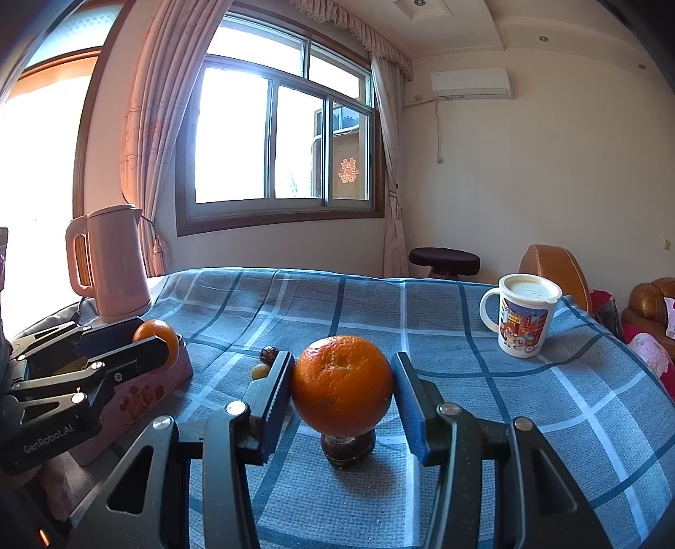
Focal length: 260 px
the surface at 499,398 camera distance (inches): 9
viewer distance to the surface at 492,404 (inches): 9
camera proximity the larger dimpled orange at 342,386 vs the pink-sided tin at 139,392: larger dimpled orange
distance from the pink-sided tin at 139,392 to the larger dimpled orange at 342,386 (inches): 9
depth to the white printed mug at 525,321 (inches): 11
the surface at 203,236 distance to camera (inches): 46
